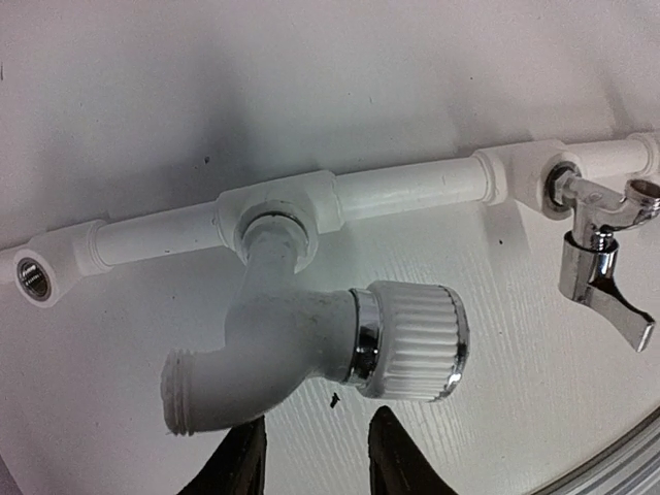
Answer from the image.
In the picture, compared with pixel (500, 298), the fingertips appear lower.
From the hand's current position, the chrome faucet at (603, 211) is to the right.
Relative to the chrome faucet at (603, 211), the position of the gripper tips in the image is lower.
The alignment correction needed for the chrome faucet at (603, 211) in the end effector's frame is 12.0 cm right and 4.8 cm up.
